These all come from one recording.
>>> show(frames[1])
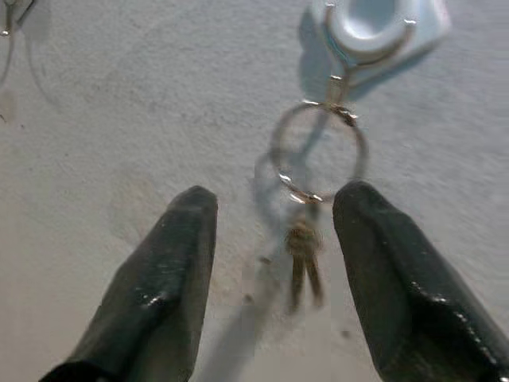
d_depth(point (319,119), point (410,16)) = 2 cm
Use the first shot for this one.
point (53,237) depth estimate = 25 cm
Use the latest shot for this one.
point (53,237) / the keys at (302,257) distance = 20 cm
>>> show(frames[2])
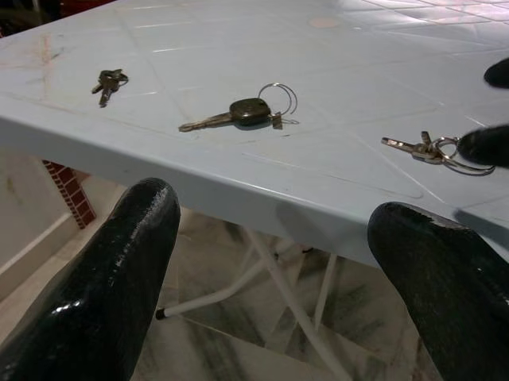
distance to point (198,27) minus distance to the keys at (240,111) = 20 cm
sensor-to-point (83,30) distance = 46 cm
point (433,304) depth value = 7 cm
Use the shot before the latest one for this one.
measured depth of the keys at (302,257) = 14 cm
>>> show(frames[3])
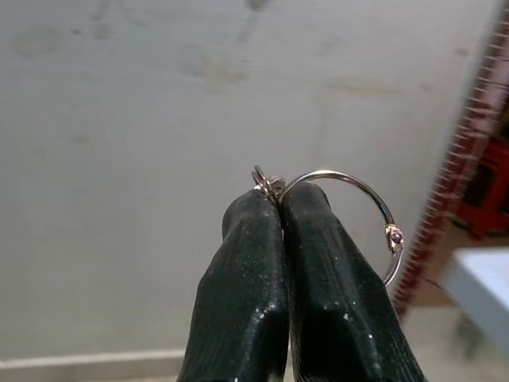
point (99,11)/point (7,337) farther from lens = point (7,337)
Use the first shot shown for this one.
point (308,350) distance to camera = 15 cm
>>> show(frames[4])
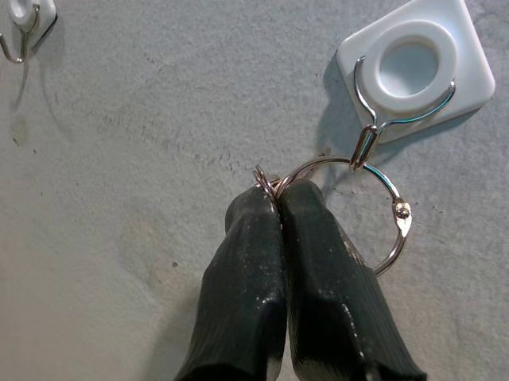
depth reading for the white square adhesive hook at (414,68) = 10 cm
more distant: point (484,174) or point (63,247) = point (63,247)
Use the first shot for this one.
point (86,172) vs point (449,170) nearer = point (449,170)
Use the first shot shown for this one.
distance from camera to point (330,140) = 13 cm
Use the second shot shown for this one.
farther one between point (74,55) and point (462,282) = point (74,55)
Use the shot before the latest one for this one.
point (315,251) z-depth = 7 cm
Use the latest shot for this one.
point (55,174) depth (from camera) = 22 cm
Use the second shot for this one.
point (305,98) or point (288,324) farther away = point (288,324)
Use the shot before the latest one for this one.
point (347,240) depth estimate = 7 cm
